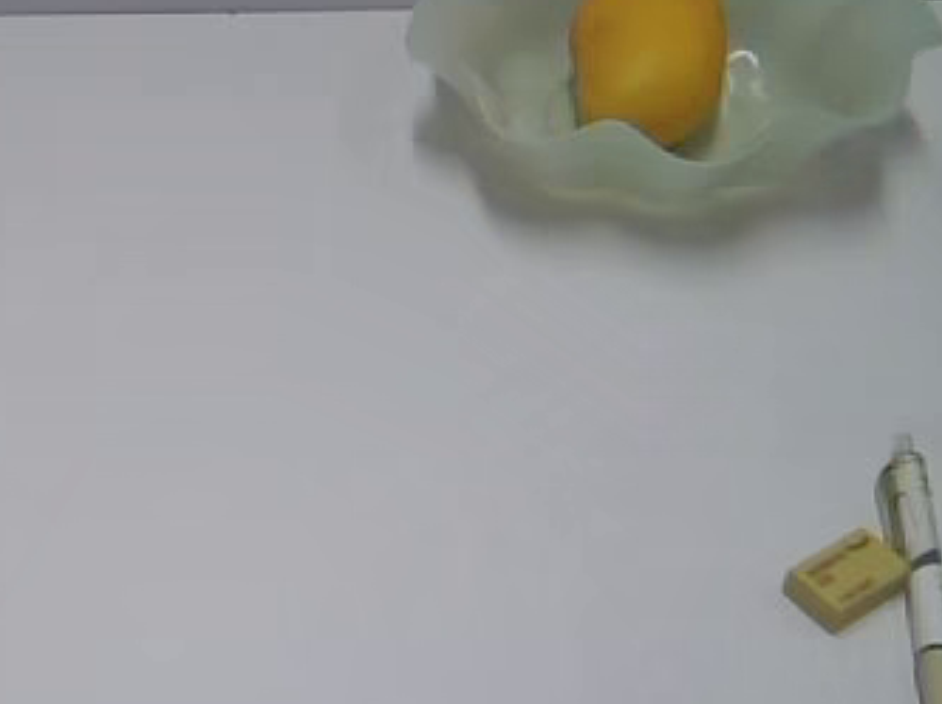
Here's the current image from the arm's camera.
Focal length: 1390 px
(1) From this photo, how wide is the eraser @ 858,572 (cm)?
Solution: About 2 centimetres.
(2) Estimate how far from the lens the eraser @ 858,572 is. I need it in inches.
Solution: About 17 inches.
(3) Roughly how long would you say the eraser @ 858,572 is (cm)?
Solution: About 3 centimetres.
